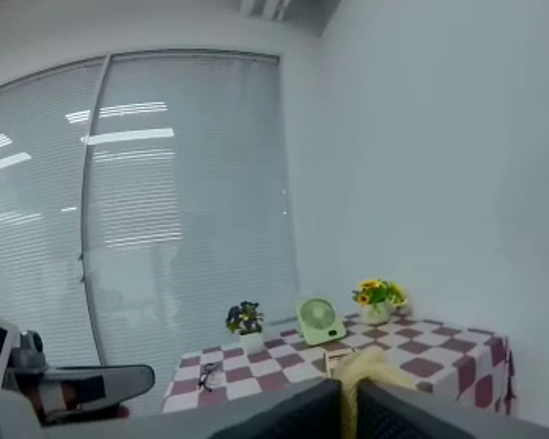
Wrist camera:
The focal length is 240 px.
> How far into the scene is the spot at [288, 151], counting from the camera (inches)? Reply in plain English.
The range from the camera to the spot at [288, 151] is 53.8 inches.
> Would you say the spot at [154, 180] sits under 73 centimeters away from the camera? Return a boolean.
False
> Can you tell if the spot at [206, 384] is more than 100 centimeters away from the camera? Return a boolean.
False
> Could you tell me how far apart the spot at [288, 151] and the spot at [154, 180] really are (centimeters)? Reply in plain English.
Measured in 3D, the distance from the spot at [288, 151] to the spot at [154, 180] is 71.1 centimeters.
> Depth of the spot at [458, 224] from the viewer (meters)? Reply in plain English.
The camera is separated from the spot at [458, 224] by 0.542 meters.
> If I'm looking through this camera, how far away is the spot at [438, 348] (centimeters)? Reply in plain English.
Measured from the camera, the spot at [438, 348] is 41.8 centimeters away.
